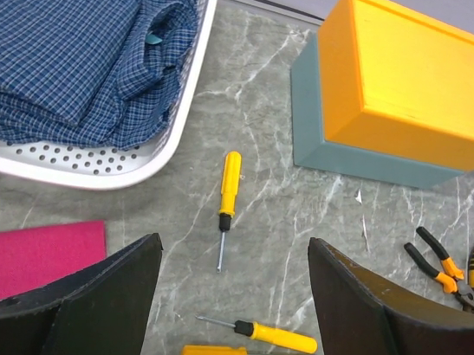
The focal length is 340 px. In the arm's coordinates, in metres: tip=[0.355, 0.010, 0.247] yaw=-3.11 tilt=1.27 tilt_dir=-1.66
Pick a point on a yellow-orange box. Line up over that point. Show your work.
Yellow-orange box: pixel (414, 89)
Spot straight below the gripper: (163, 293)
Gap right in the picture ≈ 0.225 m
Gap up in the picture ≈ 0.211 m
Picture right, in the arm's axes = (cos(yaw), sin(yaw)) = (cos(-3.11), sin(-3.11)) = (-1.000, -0.032)
Picture up, in the arm's axes = (-sin(yaw), cos(yaw)) = (0.032, -1.000)
Move = gap right × picture right + gap up × picture up = 0.225 × (-1.000, -0.032) + 0.211 × (0.032, -1.000) = (-0.218, -0.218) m
Goal = tip + move = (0.355, 0.010) + (-0.218, -0.218) = (0.137, -0.208) m
Distance to move = √((-0.218)² + (-0.218)²) = 0.308 m
Lined up already (within 0.02 m)? 0.308 ≥ 0.02, so no
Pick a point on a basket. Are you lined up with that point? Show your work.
Basket: pixel (84, 164)
Spot straight below the gripper: (163, 293)
Gap right in the picture ≈ -0.097 m
Gap up in the picture ≈ 0.128 m
Picture right, in the arm's axes = (cos(yaw), sin(yaw)) = (cos(-3.11), sin(-3.11)) = (-1.000, -0.032)
Picture up, in the arm's axes = (-sin(yaw), cos(yaw)) = (0.032, -1.000)
Move = gap right × picture right + gap up × picture up = -0.097 × (-1.000, -0.032) + 0.128 × (0.032, -1.000) = (0.101, -0.125) m
Goal = tip + move = (0.355, 0.010) + (0.101, -0.125) = (0.456, -0.115) m
Distance to move = √(0.101² + (-0.125)²) = 0.161 m
Lined up (within 0.02 m)? 0.161 ≥ 0.02, so no
